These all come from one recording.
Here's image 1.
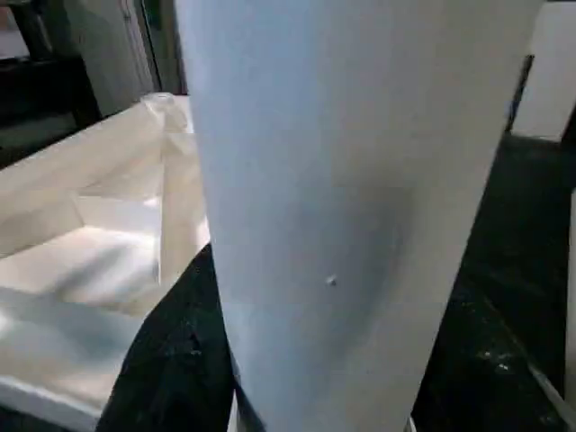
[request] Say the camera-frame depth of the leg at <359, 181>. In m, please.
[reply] Around 0.046 meters
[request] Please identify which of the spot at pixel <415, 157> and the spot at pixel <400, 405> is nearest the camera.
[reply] The spot at pixel <415, 157>
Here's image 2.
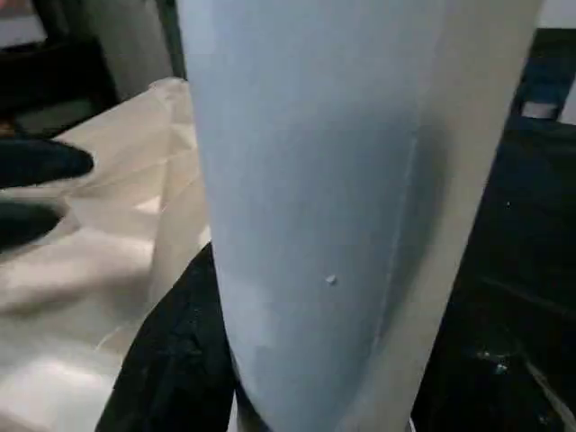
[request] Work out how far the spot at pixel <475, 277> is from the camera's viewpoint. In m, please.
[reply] Around 0.259 meters
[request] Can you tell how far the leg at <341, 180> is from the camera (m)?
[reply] Around 0.046 meters
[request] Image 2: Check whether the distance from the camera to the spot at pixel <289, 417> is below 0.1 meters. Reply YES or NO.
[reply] YES
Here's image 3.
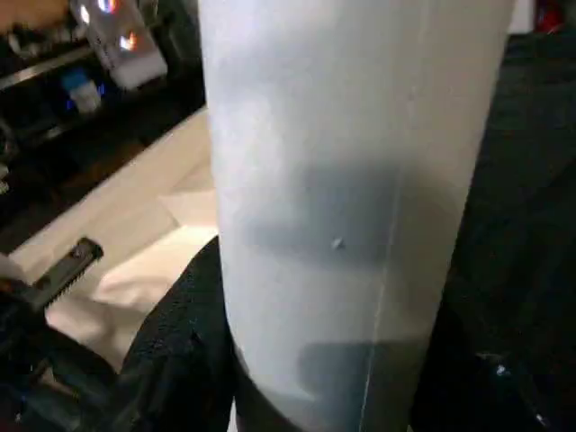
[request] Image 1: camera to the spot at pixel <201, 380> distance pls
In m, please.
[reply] Around 0.067 meters
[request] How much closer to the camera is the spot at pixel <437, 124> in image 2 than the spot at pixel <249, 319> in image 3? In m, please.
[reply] 0.020 meters
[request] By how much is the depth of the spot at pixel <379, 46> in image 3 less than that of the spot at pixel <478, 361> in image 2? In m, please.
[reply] 0.022 meters
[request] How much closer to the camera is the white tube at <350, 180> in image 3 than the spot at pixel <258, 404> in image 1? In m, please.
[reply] 0.024 meters
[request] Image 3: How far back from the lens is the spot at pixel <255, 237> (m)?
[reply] Around 0.057 meters
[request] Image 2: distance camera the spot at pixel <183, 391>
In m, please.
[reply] Around 0.063 meters
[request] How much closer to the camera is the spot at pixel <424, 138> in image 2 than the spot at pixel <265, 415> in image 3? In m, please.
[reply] 0.027 meters
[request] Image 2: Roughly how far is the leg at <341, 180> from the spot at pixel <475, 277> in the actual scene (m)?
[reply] Around 0.253 meters
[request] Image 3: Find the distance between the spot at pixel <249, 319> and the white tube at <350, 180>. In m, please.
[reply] Around 0.032 meters
